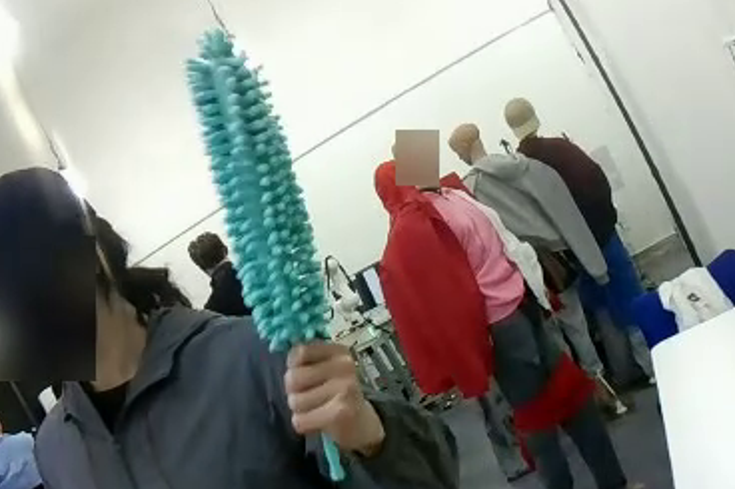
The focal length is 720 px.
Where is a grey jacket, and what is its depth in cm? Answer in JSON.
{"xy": [516, 184], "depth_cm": 304.1}
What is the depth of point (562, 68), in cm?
409.4
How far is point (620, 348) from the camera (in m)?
3.36
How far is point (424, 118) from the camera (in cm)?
441.1
